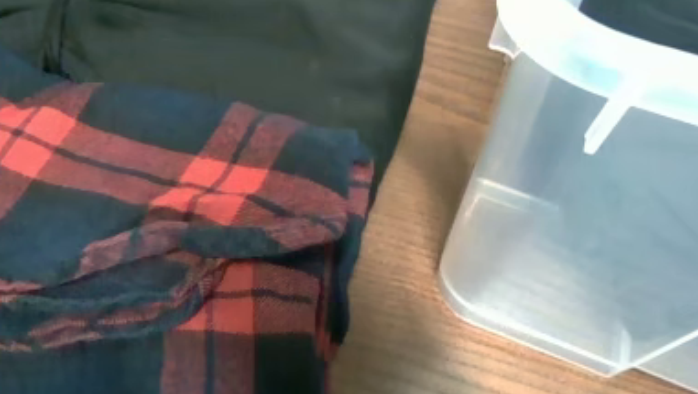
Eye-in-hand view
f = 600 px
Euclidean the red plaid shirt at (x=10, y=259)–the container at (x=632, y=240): 187 mm
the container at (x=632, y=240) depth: 173 mm
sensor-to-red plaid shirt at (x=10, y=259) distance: 180 mm
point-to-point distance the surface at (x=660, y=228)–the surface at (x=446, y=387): 94 mm
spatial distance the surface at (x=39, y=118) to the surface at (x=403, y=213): 155 mm
